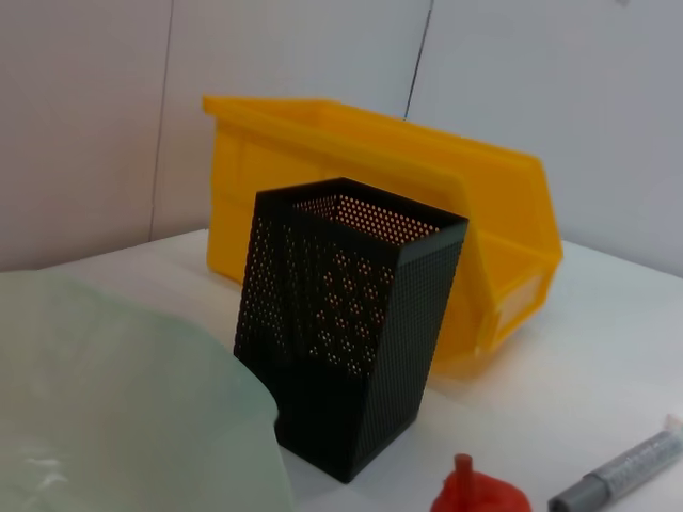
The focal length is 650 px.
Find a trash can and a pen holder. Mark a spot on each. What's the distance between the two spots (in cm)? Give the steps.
Trash can: pixel (427, 192), depth ≈ 33.8 cm
Pen holder: pixel (347, 321), depth ≈ 25.4 cm
Offset across the image ≈ 7.3 cm
Depth offset = 33.8 - 25.4 = 8.4 cm
Straight-line distance = √(offset across the image² + depth offset²) = √(7.3² + 8.4²) = 11.1 cm
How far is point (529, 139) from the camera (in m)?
0.726
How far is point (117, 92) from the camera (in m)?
0.425
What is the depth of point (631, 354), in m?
0.460
